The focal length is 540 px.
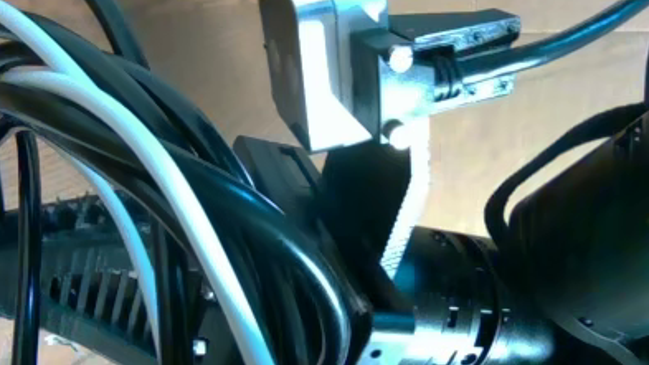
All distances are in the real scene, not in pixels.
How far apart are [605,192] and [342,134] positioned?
7.7cm

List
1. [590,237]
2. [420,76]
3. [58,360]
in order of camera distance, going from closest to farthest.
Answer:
[420,76] < [590,237] < [58,360]

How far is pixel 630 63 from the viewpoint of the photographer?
29.58 inches

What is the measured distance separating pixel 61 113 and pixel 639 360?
18.4cm

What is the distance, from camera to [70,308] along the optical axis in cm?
14.3

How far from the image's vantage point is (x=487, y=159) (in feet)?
2.84

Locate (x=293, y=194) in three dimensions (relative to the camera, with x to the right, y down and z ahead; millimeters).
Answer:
(-10, 4, 169)

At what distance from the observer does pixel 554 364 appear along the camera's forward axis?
0.20m

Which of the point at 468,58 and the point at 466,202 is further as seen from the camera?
the point at 466,202

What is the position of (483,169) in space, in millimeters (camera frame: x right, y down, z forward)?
(250, -20, 875)

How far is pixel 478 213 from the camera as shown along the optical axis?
2.951 feet

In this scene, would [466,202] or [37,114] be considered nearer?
[37,114]

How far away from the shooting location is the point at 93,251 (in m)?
0.14

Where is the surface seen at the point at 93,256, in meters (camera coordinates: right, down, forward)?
(-0.061, 0.020, 0.137)

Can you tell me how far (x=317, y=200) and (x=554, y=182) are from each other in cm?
7.6

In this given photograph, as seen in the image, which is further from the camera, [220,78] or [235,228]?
[220,78]

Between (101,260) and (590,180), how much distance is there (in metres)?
0.14

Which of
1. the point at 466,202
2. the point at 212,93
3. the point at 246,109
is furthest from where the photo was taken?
the point at 466,202

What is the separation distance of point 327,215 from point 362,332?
1.80 inches

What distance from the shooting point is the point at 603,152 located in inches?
6.43

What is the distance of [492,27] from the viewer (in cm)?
13.1

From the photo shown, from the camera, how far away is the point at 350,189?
0.16 m
